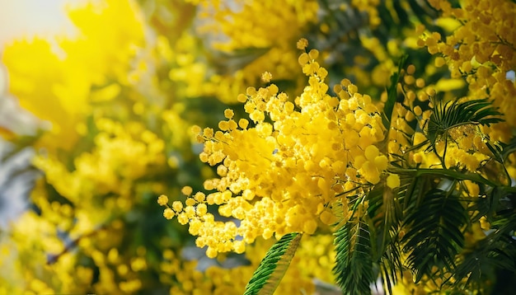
Checking: how far is the cluster of round flower heads at pixel (284, 162) from the spot at (475, 42)? Reply in plain English. Straight-line distance, the cluster of round flower heads at pixel (284, 162) to the spot at (475, 42): 180 millimeters.
dist the spot at (281, 199) to the spot at (448, 49)? Reply in plain English. Straight-line distance, the spot at (281, 199) to the spot at (448, 49): 174 millimeters.
Need depth of the cluster of round flower heads at pixel (284, 162) from the camera. Reply in plain English. The range from the camera to the cluster of round flower heads at pixel (284, 162) is 570 millimeters.
What's the camera depth reading for the spot at (281, 199)? Reply in plain English. The photo places the spot at (281, 199) at a depth of 572 millimeters.
Estimate how far from the lens the spot at (404, 190) is. Reply in plain English. The spot at (404, 190) has a depth from the camera of 586 millimeters.
Guess how far the spot at (448, 49) is from the lens. Reply in plain English. The spot at (448, 49) is at a depth of 646 millimeters.
